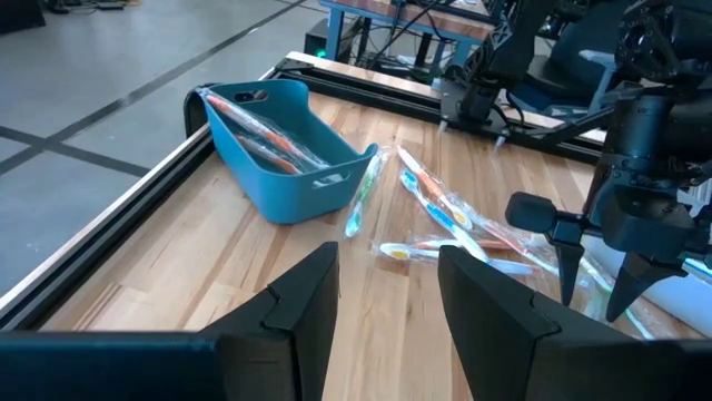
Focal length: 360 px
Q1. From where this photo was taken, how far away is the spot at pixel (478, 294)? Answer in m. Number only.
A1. 0.077

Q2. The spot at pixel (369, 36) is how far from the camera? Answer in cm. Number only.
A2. 307.9

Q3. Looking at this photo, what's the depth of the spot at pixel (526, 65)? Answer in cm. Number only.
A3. 56.8

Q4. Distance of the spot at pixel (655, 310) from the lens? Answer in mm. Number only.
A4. 401

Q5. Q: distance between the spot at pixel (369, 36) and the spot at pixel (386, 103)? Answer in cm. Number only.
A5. 271.3

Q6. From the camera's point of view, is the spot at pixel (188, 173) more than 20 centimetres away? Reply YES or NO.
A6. YES

